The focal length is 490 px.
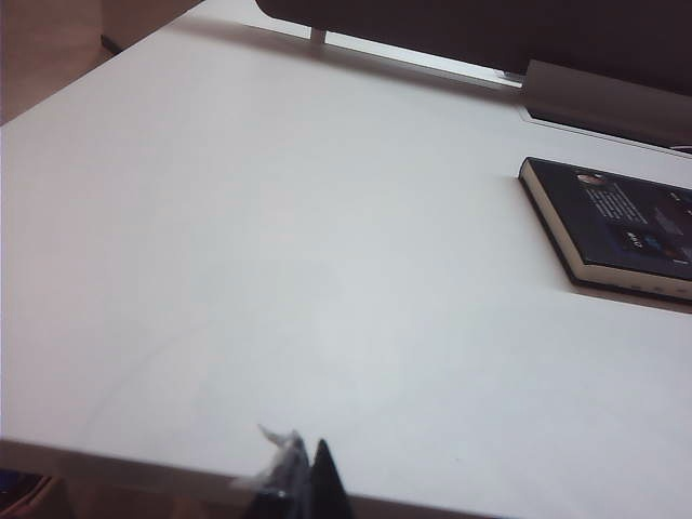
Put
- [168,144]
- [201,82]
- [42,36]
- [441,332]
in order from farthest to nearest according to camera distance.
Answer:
[42,36]
[201,82]
[168,144]
[441,332]

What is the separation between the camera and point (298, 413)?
0.242 meters

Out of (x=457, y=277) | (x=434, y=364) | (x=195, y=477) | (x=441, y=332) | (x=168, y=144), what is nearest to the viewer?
(x=195, y=477)

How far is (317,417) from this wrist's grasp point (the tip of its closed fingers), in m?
0.153

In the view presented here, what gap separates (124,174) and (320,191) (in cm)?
15.0

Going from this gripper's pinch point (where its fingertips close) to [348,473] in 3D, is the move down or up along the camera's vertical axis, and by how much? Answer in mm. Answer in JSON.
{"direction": "down", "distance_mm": 58}

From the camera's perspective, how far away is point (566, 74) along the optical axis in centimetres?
72.6

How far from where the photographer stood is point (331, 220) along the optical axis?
0.381 meters

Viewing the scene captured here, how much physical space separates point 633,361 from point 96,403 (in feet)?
1.029

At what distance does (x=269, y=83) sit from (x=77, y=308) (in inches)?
15.52

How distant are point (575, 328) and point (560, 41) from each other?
0.561 meters

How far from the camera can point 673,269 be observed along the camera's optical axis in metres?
0.377

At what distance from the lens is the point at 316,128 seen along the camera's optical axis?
0.510m

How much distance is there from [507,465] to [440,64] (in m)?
0.689

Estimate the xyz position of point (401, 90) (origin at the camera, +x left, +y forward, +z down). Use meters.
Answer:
(-0.062, 0.656, -0.228)

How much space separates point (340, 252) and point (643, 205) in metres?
0.303

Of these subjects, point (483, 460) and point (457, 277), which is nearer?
point (483, 460)

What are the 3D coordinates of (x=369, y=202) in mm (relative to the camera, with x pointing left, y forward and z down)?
(-12, 413, -49)

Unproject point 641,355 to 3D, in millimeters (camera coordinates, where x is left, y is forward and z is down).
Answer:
(-190, 328, 63)

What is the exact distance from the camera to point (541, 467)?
245mm

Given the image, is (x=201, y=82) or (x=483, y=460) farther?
(x=201, y=82)

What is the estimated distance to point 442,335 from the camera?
12.00 inches

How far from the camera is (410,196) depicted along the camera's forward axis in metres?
0.436

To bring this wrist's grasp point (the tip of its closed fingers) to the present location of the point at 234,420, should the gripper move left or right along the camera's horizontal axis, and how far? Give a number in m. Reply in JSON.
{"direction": "left", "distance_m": 0.048}

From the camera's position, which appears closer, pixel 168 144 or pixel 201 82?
pixel 168 144

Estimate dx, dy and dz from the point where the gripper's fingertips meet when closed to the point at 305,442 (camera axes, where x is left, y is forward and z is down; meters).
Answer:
(0.014, 0.136, 0.048)

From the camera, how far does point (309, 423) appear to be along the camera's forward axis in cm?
23.9
